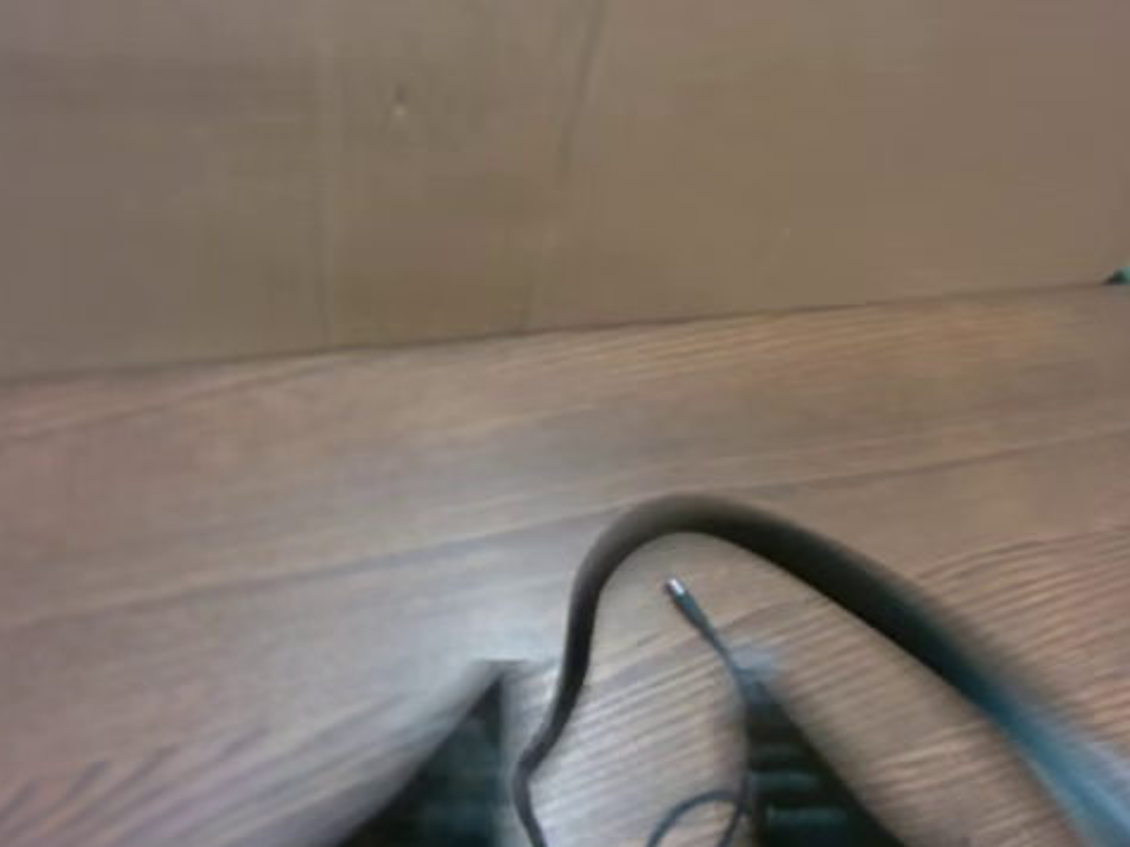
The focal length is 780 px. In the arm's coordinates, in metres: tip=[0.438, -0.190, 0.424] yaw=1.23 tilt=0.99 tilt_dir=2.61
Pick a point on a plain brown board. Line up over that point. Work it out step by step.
Plain brown board: pixel (212, 179)
Going straight down, the gripper lands at: (426, 824)
Offset right in the image ≈ -0.167 m
Offset up in the image ≈ 0.303 m
Image right, in the arm's axes = (cos(yaw), sin(yaw)) = (cos(1.23), sin(1.23)) = (0.334, 0.942)
Image up, in the arm's axes = (-sin(yaw), cos(yaw)) = (-0.942, 0.334)
Move = offset right × image right + offset up × image up = -0.167 × (0.334, 0.942) + 0.303 × (-0.942, 0.334) = (-0.341, -0.056) m
New position = tip + move = (0.438, -0.190) + (-0.341, -0.056) = (0.097, -0.246) m
Distance to move = √((-0.341)² + (-0.056)²) = 0.346 m
Already lined up (within 0.02 m)? 0.346 ≥ 0.02, so no
